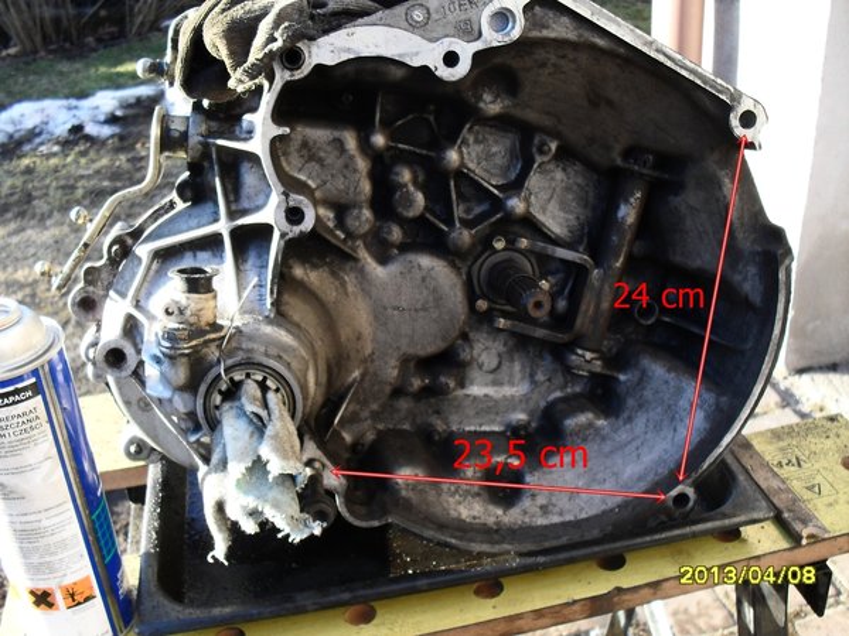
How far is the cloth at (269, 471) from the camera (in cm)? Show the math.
Opposite edges: (248, 379), (293, 543)
Physical size ≈ 9.9 cm
Apparent size = √((293 - 248)² + (543 - 379)²) = 170 px
Focal length ≈ 930 px
Depth = focal length · physical size / apparent size = 930 · 9.9 / 170 = 54.2 cm
